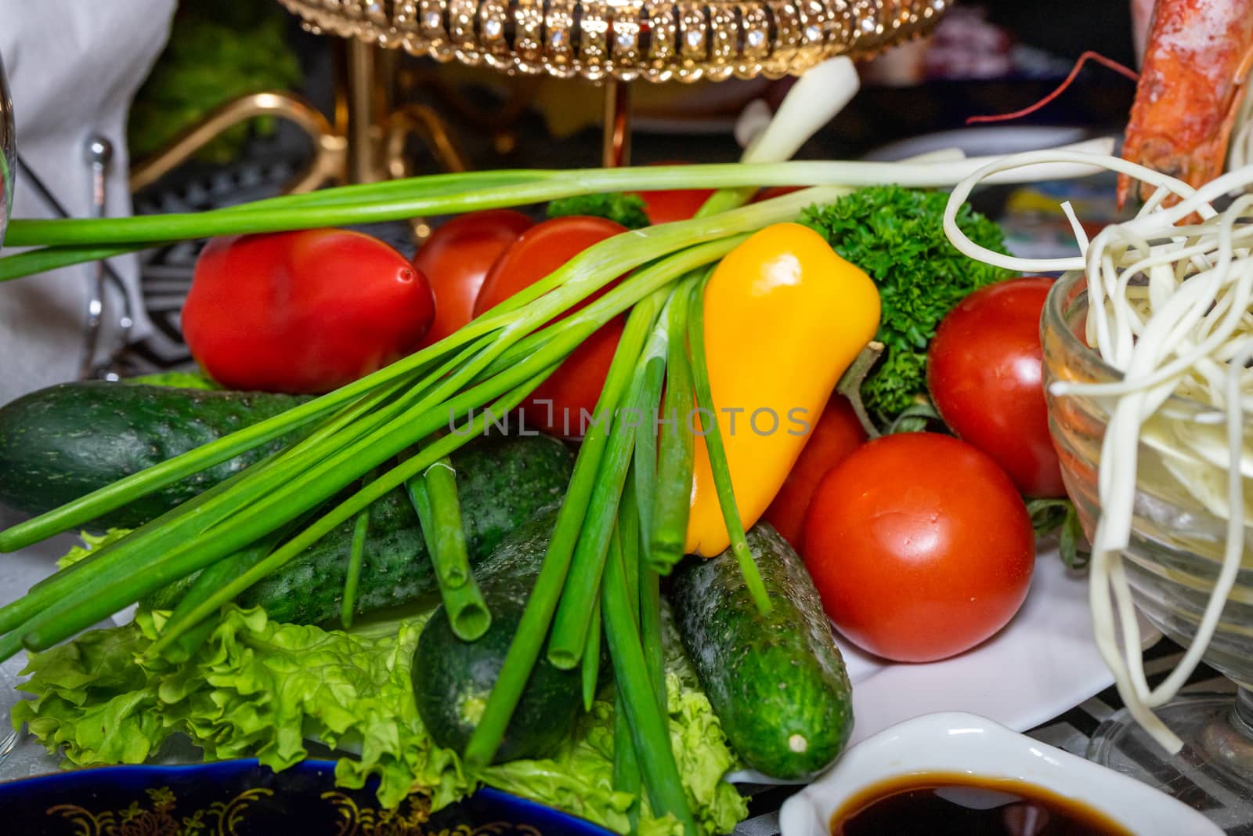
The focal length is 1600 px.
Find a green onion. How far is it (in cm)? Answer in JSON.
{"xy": [557, 557], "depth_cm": 38.8}
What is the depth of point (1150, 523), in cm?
36.1
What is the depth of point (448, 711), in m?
0.38
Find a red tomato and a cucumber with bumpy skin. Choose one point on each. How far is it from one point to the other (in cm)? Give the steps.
Red tomato: pixel (304, 309), depth ≈ 50.6 cm
Cucumber with bumpy skin: pixel (401, 541), depth ≈ 44.1 cm
Gap in the image plane ≈ 7.9 cm
Depth gap = 50.6 − 44.1 = 6.5 cm
Straight-line distance = √(gap in the image plane² + depth gap²) = √(7.9² + 6.5²) = 10.2 cm
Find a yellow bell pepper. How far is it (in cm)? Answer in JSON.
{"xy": [772, 363], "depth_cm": 46.1}
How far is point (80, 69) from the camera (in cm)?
56.8
